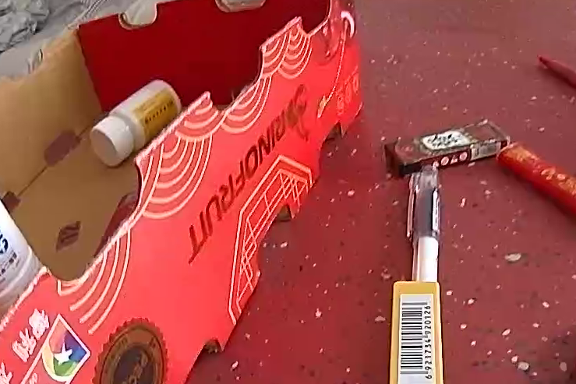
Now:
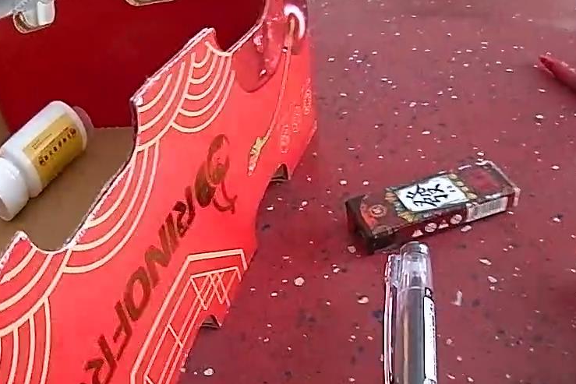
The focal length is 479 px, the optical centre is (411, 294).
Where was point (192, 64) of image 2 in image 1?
[289, 36]
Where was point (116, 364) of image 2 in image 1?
[234, 198]
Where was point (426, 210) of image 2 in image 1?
[441, 149]
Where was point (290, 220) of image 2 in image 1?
[344, 159]
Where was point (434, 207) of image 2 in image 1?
[447, 147]
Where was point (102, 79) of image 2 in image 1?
[193, 68]
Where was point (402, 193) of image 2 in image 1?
[425, 139]
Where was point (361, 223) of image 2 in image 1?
[395, 156]
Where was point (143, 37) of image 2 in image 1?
[229, 37]
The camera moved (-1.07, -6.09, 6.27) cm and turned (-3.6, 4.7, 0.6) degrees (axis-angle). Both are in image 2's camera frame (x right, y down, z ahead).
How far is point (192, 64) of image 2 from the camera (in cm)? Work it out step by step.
Match in image 1: (289, 36)
Lens distortion: too large to triangulate
Depth by eye ≈ 10.4 cm
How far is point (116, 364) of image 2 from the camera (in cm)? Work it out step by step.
Match in image 1: (234, 198)
Lens distortion: too large to triangulate
Depth by eye ≈ 9.5 cm
